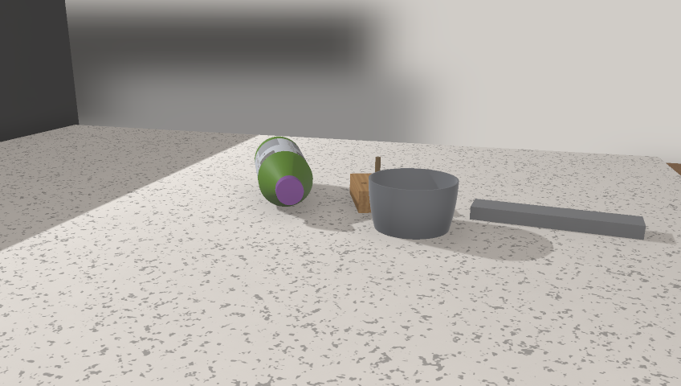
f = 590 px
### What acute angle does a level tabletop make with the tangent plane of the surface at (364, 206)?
90°.

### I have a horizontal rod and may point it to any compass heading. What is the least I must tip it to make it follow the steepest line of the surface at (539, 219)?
90°.

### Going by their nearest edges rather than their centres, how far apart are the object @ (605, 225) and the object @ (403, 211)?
2.9 cm.

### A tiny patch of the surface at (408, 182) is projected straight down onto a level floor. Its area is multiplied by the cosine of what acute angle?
85°.

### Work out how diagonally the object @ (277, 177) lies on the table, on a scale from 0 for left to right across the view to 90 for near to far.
80°.

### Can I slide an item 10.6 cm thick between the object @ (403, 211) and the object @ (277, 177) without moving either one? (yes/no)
No.

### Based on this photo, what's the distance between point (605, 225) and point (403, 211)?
21.1 cm.

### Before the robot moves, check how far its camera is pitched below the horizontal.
16°.

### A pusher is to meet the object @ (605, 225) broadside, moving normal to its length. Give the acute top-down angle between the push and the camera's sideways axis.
69°.

